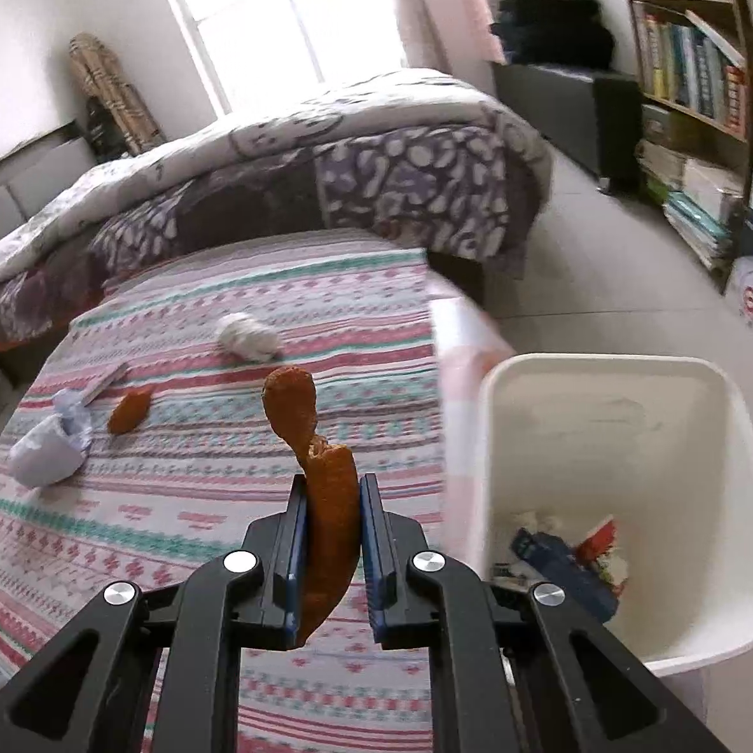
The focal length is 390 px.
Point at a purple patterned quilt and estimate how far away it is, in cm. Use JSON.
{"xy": [338, 167], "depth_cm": 50.5}
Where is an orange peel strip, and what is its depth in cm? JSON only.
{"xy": [318, 460], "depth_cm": 10.8}
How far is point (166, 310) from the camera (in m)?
0.461
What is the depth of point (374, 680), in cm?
15.9
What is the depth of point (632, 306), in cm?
59.5
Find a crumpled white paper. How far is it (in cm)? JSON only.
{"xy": [48, 447], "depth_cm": 29.4}
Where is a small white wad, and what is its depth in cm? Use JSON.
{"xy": [248, 337], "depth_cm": 33.8}
